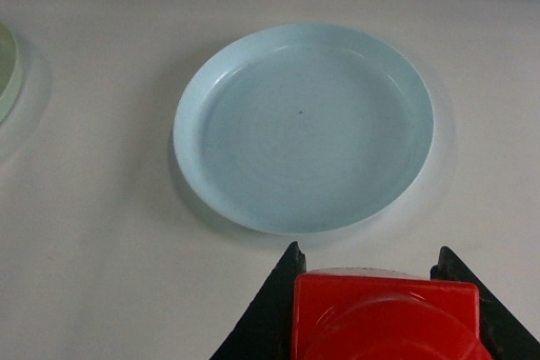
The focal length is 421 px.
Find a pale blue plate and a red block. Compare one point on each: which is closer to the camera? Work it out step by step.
Pale blue plate: at (305, 124), depth ≈ 31.1 cm
Red block: at (391, 338), depth ≈ 6.3 cm
Compare the depths: 6.3 < 31.1
Closer to the camera: red block
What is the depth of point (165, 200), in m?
0.28
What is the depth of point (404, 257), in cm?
26.1
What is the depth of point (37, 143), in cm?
31.0
